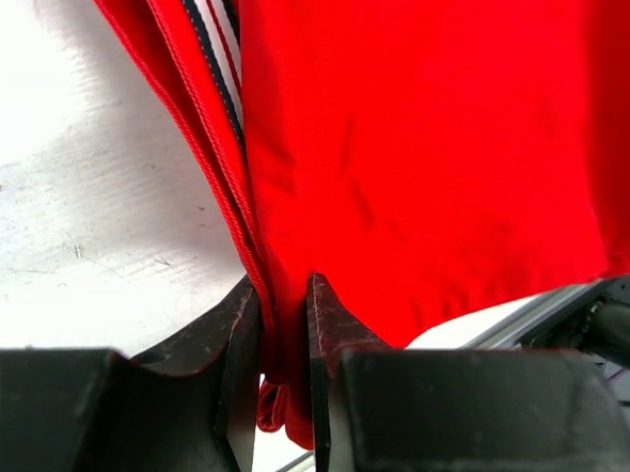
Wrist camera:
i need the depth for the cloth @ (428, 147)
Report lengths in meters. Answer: About 0.223 meters
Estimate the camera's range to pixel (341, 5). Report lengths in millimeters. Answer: About 188 millimeters
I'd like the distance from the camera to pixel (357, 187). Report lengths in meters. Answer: About 0.207 meters
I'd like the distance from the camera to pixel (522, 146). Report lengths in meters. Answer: About 0.247 meters
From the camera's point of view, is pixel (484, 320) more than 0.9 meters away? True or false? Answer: False
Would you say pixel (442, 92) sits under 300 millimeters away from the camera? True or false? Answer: True
